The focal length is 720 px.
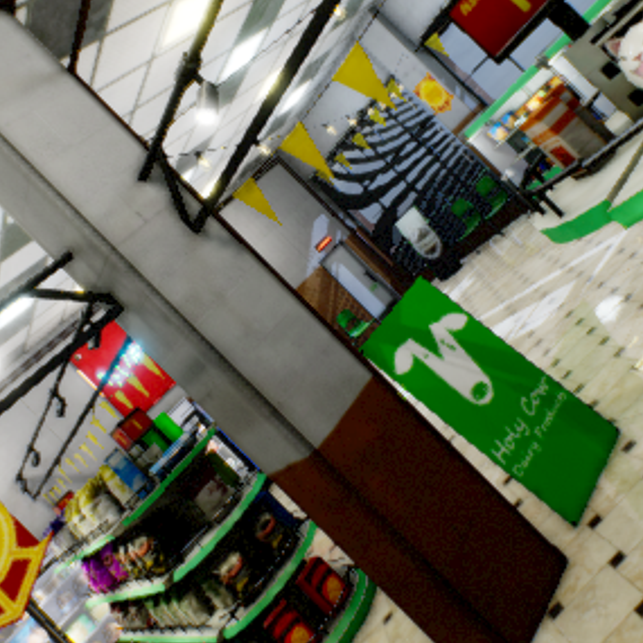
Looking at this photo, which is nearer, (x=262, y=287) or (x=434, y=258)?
(x=262, y=287)

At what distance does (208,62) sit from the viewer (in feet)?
28.4

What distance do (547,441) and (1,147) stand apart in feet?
12.6

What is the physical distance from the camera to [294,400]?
408cm

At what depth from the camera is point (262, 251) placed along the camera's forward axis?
650 inches

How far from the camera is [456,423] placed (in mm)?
4787

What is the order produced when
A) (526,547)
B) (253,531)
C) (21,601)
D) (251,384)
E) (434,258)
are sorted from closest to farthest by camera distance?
1. (21,601)
2. (251,384)
3. (526,547)
4. (253,531)
5. (434,258)

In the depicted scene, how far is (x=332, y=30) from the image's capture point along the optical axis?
489 inches

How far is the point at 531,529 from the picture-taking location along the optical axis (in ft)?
14.6

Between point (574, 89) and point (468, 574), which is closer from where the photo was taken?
point (468, 574)

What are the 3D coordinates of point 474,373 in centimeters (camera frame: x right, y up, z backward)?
(102, -32, -501)

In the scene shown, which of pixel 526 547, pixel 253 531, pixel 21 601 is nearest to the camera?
pixel 21 601

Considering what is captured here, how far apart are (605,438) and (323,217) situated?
13128 millimetres

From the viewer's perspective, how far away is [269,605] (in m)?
6.22

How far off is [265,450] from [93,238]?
62.2 inches

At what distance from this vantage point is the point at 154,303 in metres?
3.98

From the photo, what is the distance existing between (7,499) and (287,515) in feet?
25.6

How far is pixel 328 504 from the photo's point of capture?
4.28 m

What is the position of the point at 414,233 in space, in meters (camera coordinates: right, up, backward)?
(2.02, 2.04, -16.03)

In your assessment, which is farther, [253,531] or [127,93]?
[127,93]

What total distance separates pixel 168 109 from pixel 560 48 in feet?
30.1

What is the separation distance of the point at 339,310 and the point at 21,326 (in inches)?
293

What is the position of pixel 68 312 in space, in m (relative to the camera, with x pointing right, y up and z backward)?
(-4.86, 0.23, -13.62)
